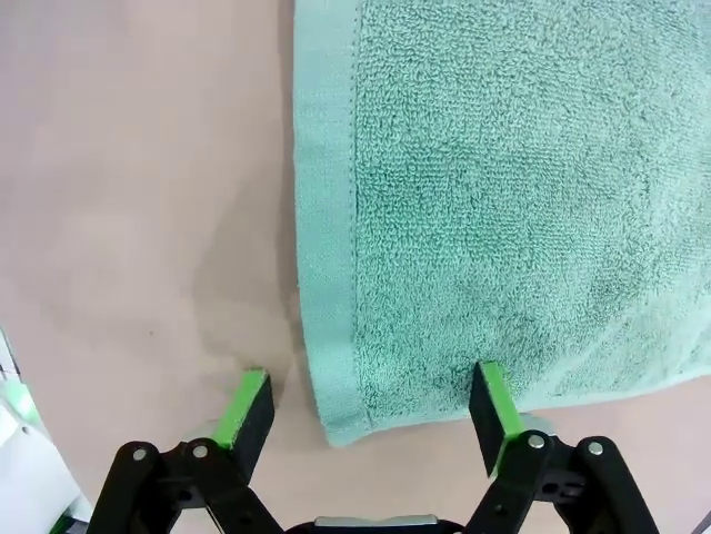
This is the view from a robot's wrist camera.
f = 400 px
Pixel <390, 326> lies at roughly 13.6 cm from the camera.
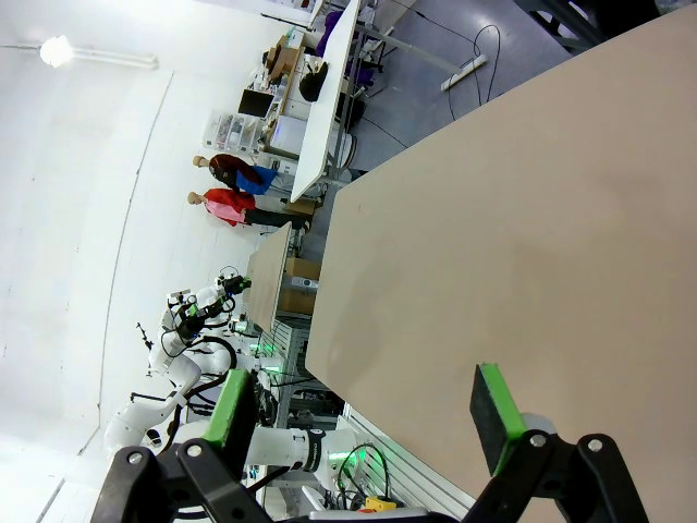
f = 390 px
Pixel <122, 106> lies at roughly 426.4 cm from the camera.
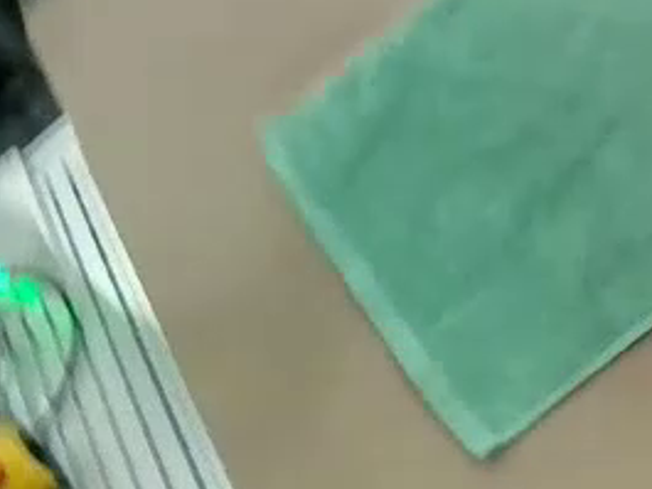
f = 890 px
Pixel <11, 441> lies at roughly 79.7 cm from the camera.
